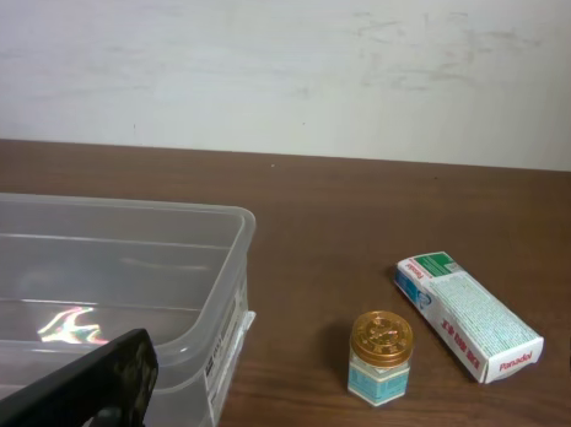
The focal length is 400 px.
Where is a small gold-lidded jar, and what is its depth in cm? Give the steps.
Location: (381, 336)
Endpoints: (350, 356), (409, 359)
Size in pixels = √((409 - 350)² + (359 - 356)²) = 59 px
Actual size ≈ 3.7 cm
Depth = focal length · actual size / size in pixels = 400 · 3.7 / 59 = 25.1 cm
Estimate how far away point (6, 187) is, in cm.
49.6
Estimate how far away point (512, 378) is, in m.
0.29
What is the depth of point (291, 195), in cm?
51.3
